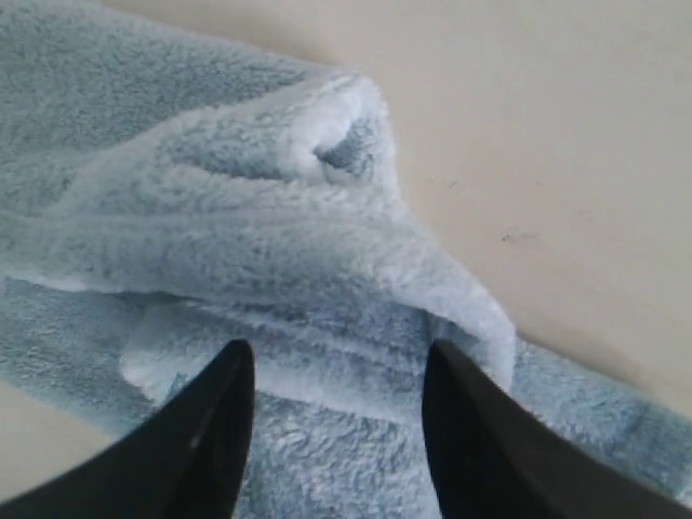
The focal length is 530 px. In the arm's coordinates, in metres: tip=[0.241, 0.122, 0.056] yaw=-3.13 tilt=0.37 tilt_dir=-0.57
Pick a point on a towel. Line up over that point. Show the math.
Towel: at (200, 197)
Where the gripper would land: (378, 330)
Gap right in the image ≈ -0.041 m
Gap up in the image ≈ 0.038 m
Image right, in the arm's axes = (cos(yaw), sin(yaw)) = (cos(-3.13), sin(-3.13)) = (-1.000, -0.012)
Image up, in the arm's axes = (-sin(yaw), cos(yaw)) = (0.012, -1.000)
Move = gap right × image right + gap up × image up = -0.041 × (-1.000, -0.012) + 0.038 × (0.012, -1.000) = (0.041, -0.038) m
New position = tip + move = (0.241, 0.122) + (0.041, -0.038) = (0.282, 0.084) m
Length of the move = √(0.041² + (-0.038)²) = 0.056 m
Lined up before moving (within 0.02 m)? 0.056 ≥ 0.02, so no
